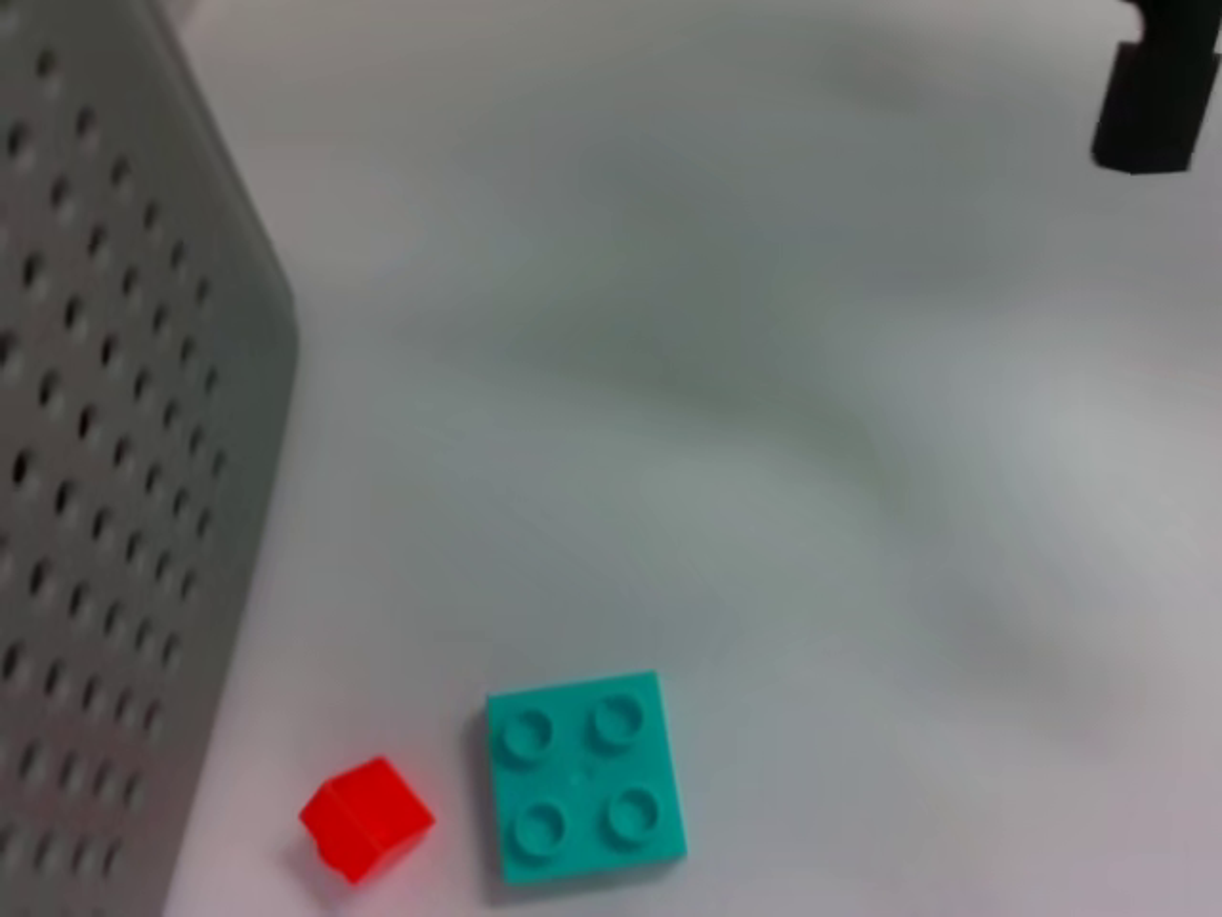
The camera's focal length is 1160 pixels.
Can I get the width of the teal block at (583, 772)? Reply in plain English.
Around 0.031 meters across.
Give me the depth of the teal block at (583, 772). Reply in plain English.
Its depth is about 0.199 meters.
